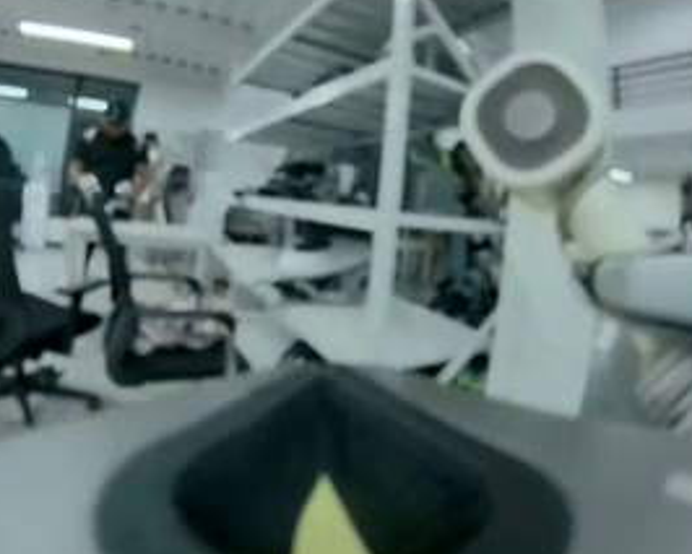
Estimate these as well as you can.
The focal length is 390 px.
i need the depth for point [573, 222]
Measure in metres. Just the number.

0.19

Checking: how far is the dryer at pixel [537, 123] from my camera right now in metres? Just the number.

0.17

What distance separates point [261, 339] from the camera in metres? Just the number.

2.37

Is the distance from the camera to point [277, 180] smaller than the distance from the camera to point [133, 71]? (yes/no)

Yes

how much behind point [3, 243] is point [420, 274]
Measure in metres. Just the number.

3.52

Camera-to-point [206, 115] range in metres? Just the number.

4.86

